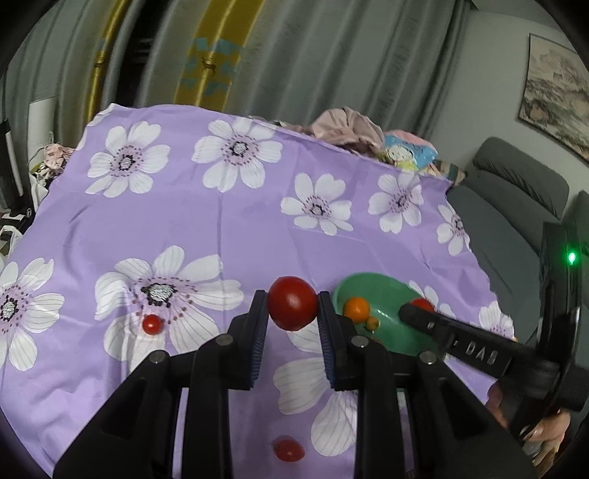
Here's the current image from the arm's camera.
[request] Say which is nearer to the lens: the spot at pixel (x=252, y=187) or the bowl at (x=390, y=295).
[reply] the bowl at (x=390, y=295)
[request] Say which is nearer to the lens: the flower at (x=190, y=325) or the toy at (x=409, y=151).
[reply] the flower
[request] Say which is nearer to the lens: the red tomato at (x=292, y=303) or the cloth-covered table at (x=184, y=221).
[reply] the red tomato
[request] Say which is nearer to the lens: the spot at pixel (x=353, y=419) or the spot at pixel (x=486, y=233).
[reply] the spot at pixel (x=353, y=419)
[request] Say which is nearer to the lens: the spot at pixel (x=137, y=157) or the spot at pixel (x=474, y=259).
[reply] the spot at pixel (x=137, y=157)
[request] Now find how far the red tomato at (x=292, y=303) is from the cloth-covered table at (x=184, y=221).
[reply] 407 mm
